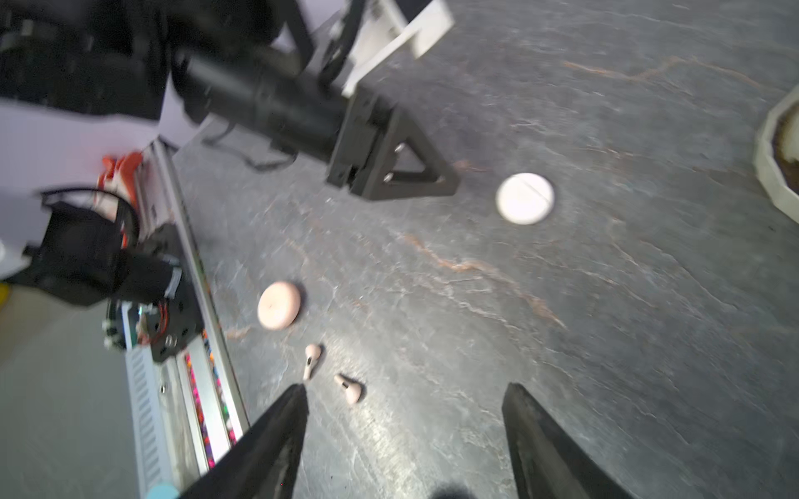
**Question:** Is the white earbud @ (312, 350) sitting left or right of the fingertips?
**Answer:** left

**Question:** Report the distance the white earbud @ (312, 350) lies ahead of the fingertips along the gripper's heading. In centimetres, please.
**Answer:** 14.6

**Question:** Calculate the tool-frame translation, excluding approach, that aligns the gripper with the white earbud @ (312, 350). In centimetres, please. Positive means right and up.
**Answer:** [-9.3, -13.2]

